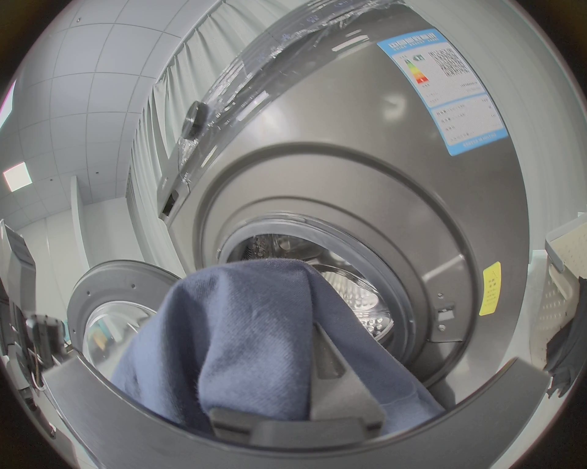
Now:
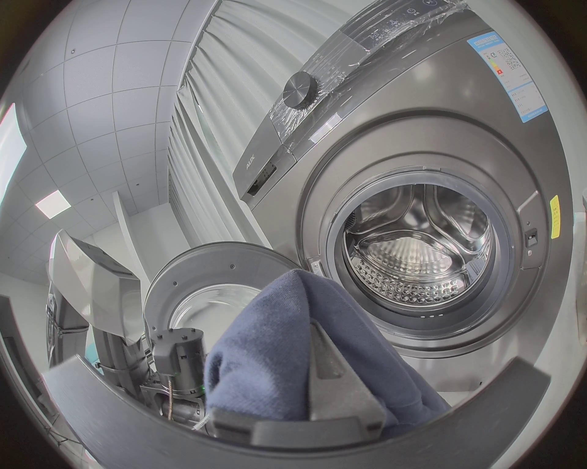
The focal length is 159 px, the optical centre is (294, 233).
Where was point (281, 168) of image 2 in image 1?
[181, 195]
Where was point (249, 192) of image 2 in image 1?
[163, 213]
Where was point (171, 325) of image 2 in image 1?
[87, 331]
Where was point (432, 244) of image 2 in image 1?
[356, 281]
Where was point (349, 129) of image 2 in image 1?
[223, 166]
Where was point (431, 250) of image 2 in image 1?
[356, 286]
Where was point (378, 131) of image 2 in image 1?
[249, 169]
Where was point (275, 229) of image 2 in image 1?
[183, 253]
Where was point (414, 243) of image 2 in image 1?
[337, 278]
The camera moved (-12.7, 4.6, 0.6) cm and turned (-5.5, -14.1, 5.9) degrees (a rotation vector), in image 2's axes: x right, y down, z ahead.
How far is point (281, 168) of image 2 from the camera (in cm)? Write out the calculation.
Match in image 1: (181, 195)
Lens distortion: too large to triangulate
Depth by eye: about 28.7 cm
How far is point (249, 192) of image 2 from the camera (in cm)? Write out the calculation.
Match in image 1: (163, 213)
Lens distortion: too large to triangulate
Depth by eye: about 38.1 cm
